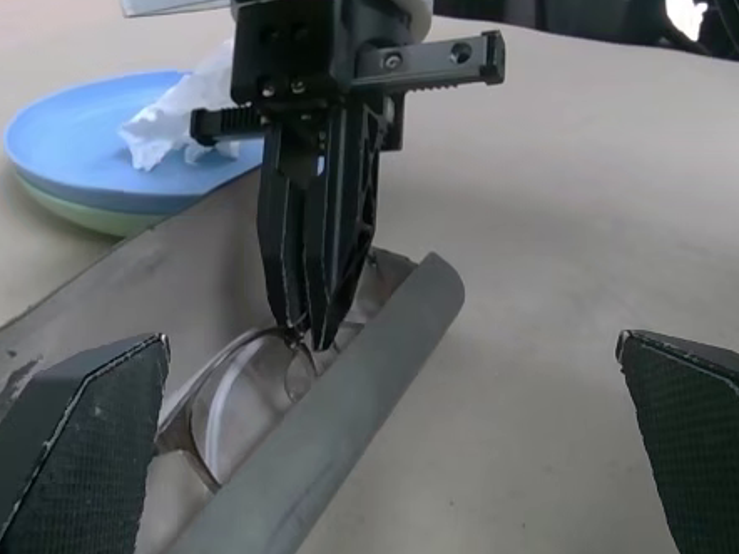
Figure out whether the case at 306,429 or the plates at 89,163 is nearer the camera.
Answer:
the case
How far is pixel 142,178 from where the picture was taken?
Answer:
around 0.310 m
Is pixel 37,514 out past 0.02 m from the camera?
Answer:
yes
